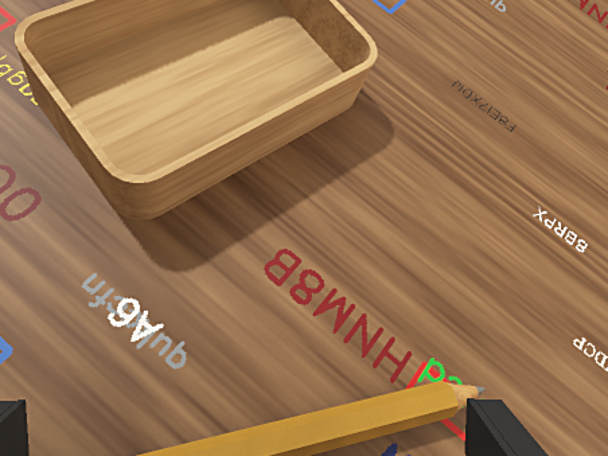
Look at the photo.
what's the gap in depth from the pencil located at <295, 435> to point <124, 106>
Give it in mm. 36 millimeters.
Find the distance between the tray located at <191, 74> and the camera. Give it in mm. 186 millimeters.
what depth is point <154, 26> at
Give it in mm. 191 millimeters.
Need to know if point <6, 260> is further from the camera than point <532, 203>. No.
